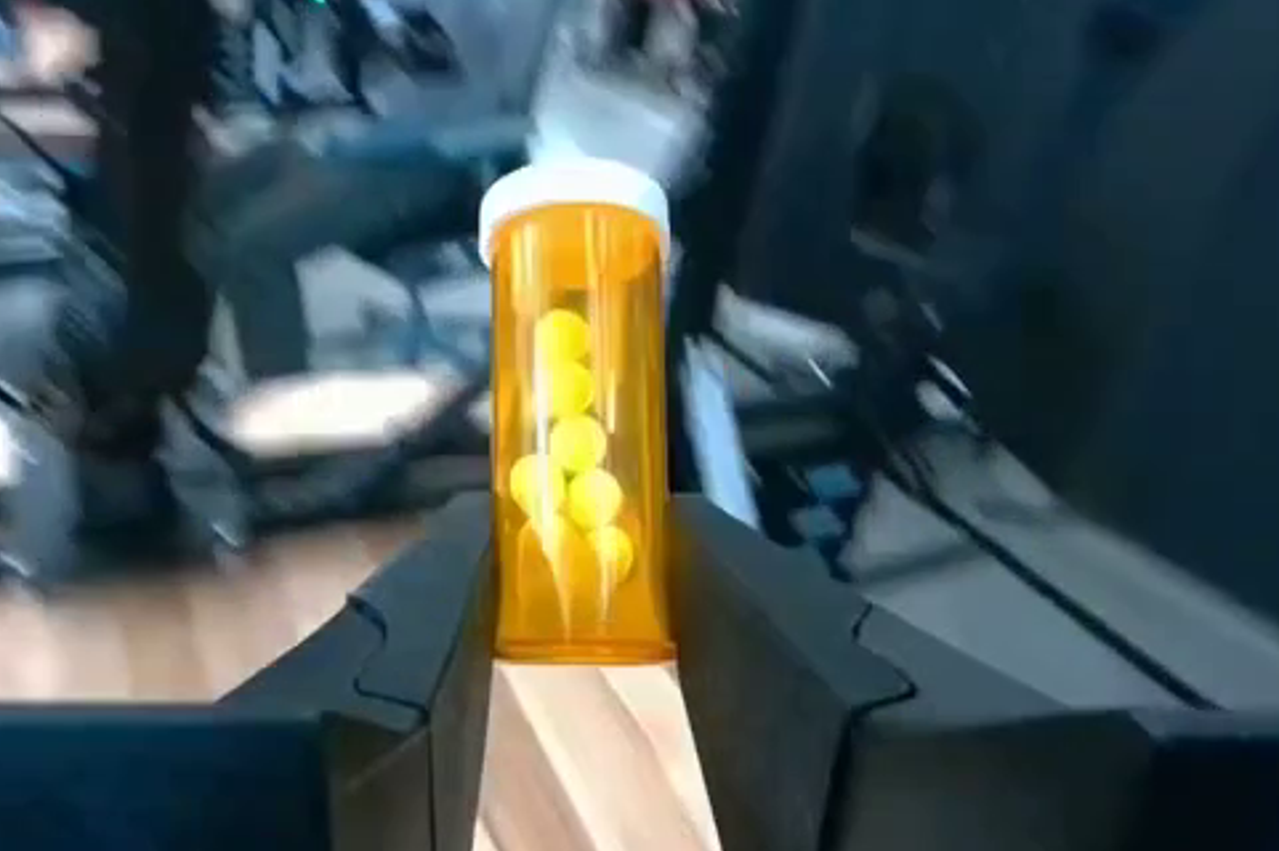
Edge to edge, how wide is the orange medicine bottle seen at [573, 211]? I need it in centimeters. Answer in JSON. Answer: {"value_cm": 2.0}
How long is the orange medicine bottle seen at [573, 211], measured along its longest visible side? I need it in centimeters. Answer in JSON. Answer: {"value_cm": 6.0}
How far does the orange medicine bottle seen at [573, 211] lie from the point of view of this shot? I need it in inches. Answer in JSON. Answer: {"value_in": 4.1}
